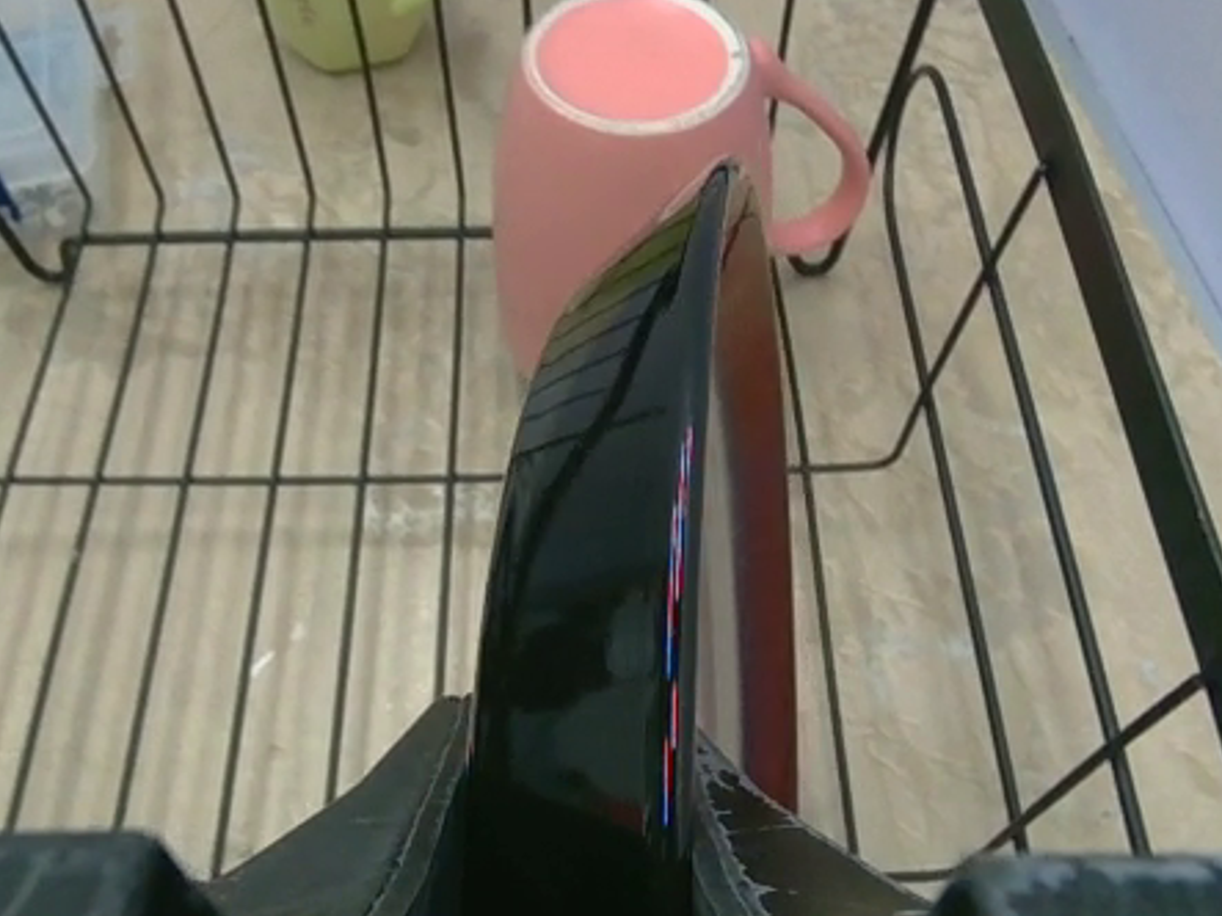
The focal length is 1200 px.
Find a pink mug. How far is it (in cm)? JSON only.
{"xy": [638, 95], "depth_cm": 29.3}
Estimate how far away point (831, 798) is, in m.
0.324
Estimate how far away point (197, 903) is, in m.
0.036
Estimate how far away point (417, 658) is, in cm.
34.7
